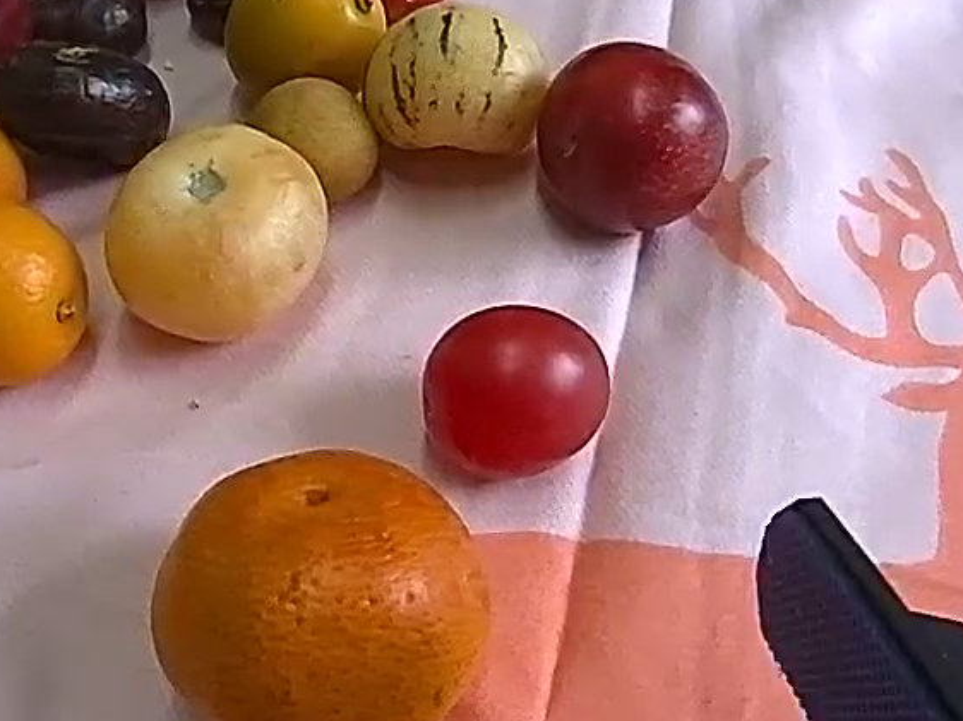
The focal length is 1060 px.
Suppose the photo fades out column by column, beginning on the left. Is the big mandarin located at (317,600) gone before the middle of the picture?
yes
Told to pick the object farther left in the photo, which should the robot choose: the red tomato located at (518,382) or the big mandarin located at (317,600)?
the big mandarin
